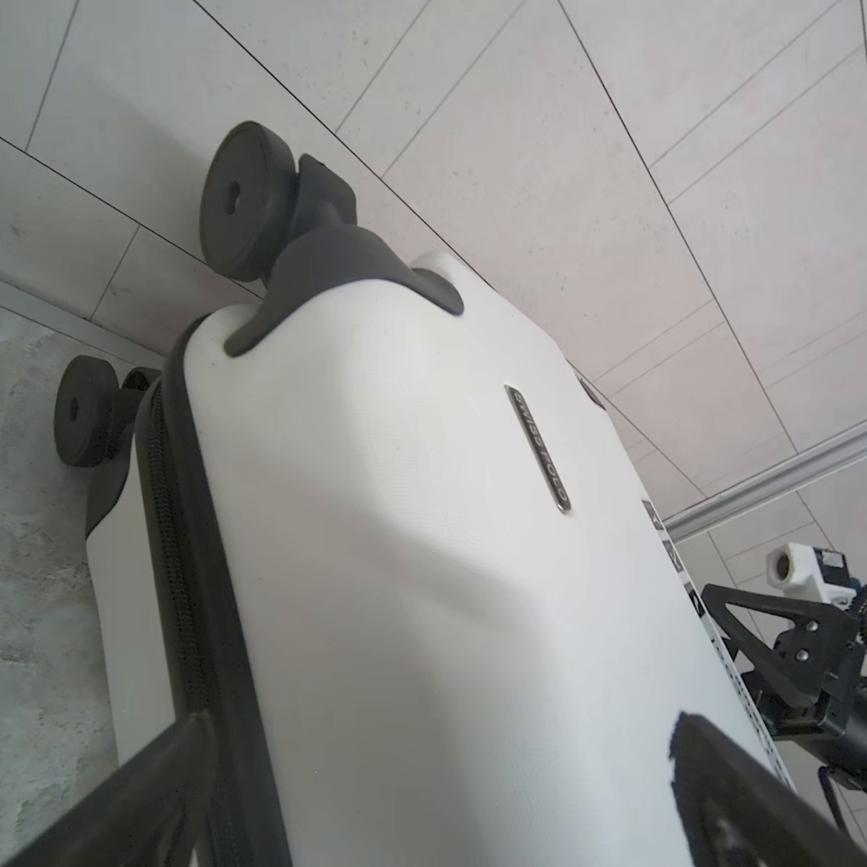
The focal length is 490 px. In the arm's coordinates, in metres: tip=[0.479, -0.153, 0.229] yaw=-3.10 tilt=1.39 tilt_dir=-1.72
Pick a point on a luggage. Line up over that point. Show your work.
Luggage: pixel (408, 446)
Spot straight below the gripper: below the picture
Offset right in the picture ≈ -0.011 m
Offset up in the picture ≈ 0.075 m
Picture right, in the arm's axes = (cos(yaw), sin(yaw)) = (cos(-3.10), sin(-3.10)) = (-0.999, -0.042)
Picture up, in the arm's axes = (-sin(yaw), cos(yaw)) = (0.042, -0.999)
Move = offset right · picture right + offset up · picture up = -0.011 · (-0.999, -0.042) + 0.075 · (0.042, -0.999) = (0.014, -0.074) m
New position = tip + move = (0.479, -0.153) + (0.014, -0.074) = (0.493, -0.227) m
Length of the move = √(0.014² + (-0.074)²) = 0.075 m
Already lined up (within 0.02 m)? 0.075 ≥ 0.02, so no
